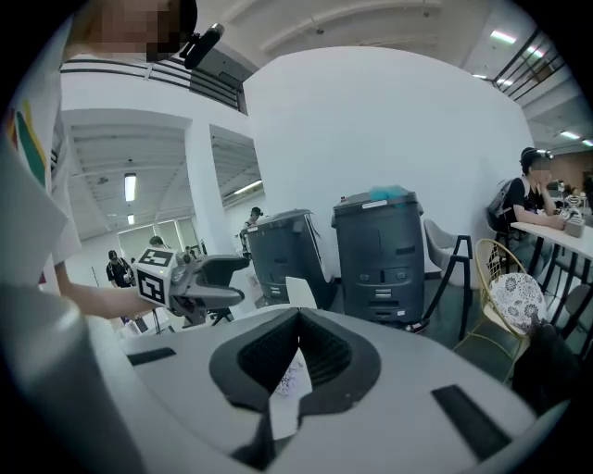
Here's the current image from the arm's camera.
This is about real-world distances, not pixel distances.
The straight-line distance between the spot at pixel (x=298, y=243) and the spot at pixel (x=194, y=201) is 1.20 m.
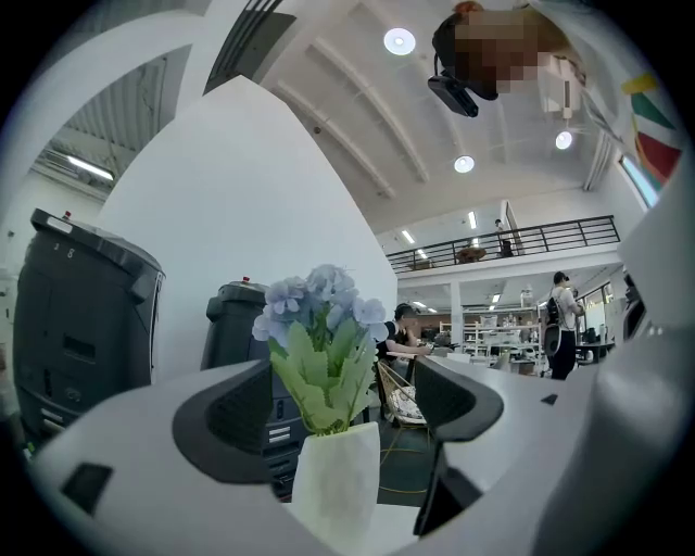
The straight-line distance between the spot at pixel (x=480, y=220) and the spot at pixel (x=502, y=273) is 3.01 m.
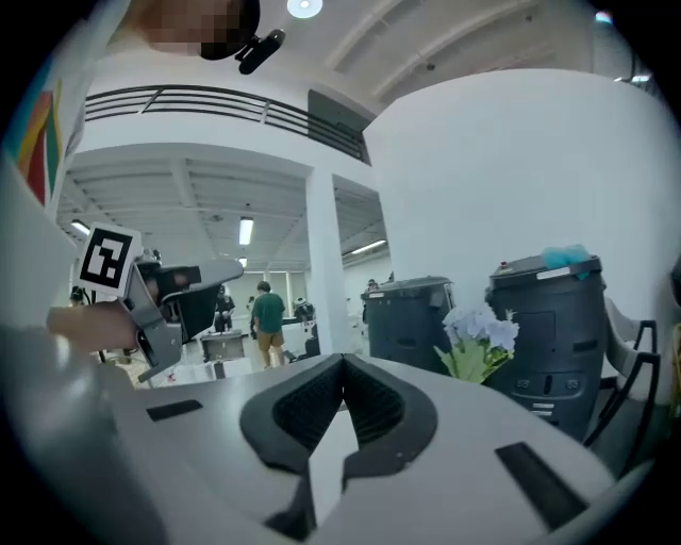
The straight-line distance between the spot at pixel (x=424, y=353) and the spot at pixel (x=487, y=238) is 1.08 m.
